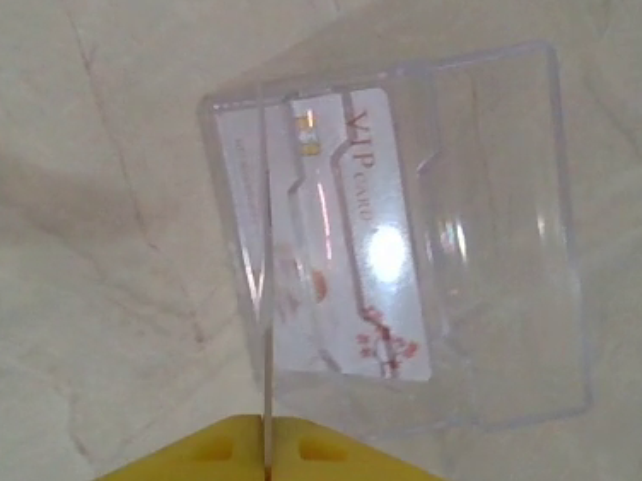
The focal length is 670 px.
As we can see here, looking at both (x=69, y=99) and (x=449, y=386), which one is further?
(x=449, y=386)

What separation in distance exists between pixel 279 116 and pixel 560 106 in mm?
103

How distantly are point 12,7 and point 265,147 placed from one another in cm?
8.7

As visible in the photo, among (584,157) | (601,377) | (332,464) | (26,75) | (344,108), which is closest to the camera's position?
(332,464)

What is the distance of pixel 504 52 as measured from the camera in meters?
0.23

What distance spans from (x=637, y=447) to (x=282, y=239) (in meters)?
0.17

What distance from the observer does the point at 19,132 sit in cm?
19.4

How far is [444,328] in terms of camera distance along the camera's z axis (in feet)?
0.82

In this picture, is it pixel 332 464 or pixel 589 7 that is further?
pixel 589 7

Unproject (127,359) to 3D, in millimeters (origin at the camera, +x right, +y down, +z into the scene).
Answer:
(-64, 39, 219)

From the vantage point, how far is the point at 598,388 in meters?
0.28

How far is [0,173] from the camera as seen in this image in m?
0.20

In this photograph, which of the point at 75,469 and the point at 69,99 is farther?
the point at 75,469

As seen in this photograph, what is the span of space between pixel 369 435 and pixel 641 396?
0.11 m

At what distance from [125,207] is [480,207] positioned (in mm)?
123

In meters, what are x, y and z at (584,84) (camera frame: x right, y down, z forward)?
(0.093, -0.056, 0.245)

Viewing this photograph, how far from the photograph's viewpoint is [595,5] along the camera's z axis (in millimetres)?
239

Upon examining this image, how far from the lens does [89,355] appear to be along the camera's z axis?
21.5 cm

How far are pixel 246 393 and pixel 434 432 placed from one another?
0.244ft

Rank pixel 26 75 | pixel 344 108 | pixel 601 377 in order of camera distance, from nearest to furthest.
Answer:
pixel 26 75
pixel 344 108
pixel 601 377

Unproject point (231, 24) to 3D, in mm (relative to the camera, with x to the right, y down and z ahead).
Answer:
(-28, -68, 205)

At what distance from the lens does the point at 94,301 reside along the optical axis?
0.21 metres

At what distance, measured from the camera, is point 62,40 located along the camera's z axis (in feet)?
0.63
